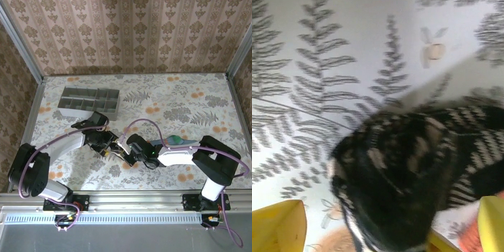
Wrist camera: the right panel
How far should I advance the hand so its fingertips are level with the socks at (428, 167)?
Looks like 2.2 cm.

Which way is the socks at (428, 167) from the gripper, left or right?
I'd say right.

